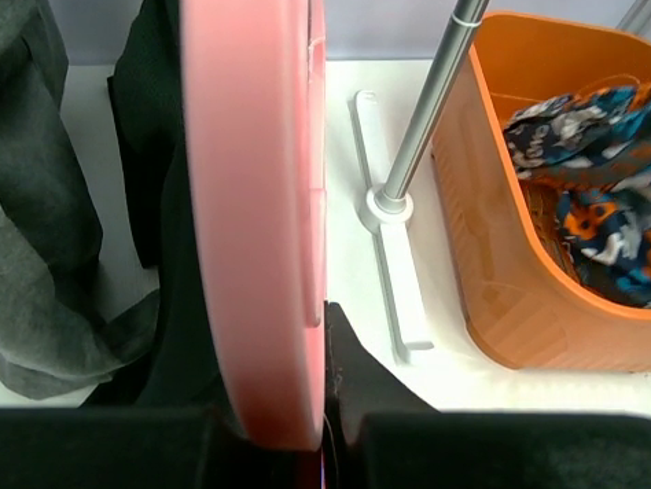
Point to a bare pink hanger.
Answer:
(257,161)

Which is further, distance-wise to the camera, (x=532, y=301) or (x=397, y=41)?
(x=397, y=41)

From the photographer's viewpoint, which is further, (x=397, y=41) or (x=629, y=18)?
(x=629, y=18)

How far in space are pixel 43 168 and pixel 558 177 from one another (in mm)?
476

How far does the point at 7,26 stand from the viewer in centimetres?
21.9

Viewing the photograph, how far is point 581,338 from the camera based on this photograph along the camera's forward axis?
17.46 inches

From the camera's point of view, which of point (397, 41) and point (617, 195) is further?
point (397, 41)

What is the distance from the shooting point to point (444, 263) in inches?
23.23

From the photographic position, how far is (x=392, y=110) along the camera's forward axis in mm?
715

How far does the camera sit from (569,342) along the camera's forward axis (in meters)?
0.453

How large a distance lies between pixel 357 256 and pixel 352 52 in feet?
1.187

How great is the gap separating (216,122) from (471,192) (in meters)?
0.507

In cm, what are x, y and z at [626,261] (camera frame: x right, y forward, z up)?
(29.1, 51.6, -1.7)

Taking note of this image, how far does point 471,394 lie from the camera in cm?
51.0

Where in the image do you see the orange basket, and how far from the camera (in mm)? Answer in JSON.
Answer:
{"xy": [525, 297], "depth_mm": 444}

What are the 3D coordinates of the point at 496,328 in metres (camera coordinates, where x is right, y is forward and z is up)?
(0.159, 0.500, -0.079)

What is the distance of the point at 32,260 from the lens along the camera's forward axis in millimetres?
228

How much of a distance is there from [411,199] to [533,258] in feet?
0.677

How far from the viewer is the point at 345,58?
2.575 feet
